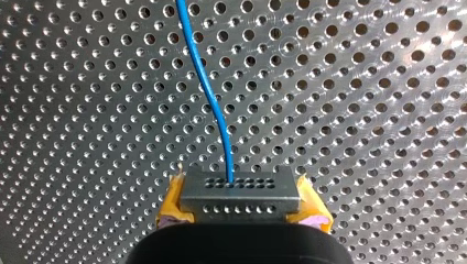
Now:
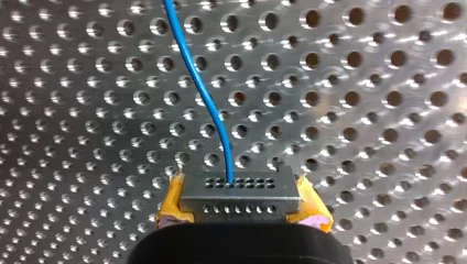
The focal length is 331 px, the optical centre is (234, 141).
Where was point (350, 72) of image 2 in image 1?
[328, 39]
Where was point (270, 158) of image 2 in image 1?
[272, 105]
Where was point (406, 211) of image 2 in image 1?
[369, 138]
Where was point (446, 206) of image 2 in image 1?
[395, 132]
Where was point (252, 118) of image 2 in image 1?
[260, 75]
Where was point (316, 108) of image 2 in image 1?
[305, 66]
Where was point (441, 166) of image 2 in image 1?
[391, 104]
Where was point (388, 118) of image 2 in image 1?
[354, 71]
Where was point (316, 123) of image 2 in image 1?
[305, 77]
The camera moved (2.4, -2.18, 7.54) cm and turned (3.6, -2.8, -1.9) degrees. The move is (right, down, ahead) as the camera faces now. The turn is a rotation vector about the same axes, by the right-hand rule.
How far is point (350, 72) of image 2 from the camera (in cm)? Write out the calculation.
In image 1: (328, 39)
Lens distortion: small
With the camera's turn undone = (328, 39) rotated by (-3.6, 2.8, 1.9) degrees = (347, 63)
Parallax in y = 63 − 72 = -9 px, too small to triangulate
Estimated depth ≈ 16.7 cm
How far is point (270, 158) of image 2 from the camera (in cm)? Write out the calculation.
In image 1: (272, 105)
Lens distortion: small
With the camera's turn undone = (272, 105) rotated by (-3.6, 2.8, 1.9) degrees = (289, 127)
Parallax in y = 127 − 158 = -31 px
Pixels from centre = 127 − 141 = -14 px
Depth = (focal length × move down − pixels from centre × move ahead) ÷ parallax = (331 × (-2.18) − (-14) × 7.54) ÷ (-31) = (-721.58 − (-105.56)) ÷ (-31) = -616.02 ÷ (-31) = 19.9 cm
